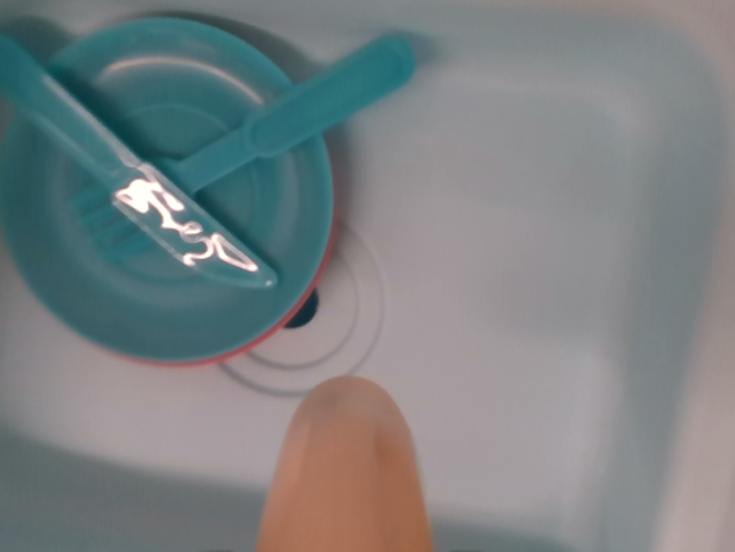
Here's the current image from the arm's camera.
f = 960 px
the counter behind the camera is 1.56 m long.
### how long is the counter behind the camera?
it's 1.56 m long.

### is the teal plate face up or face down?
face up

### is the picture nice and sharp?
no, it's rather soft and blurry.

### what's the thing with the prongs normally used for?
picking up food to eat

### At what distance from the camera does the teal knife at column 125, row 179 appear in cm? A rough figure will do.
It's 27 centimeters away.

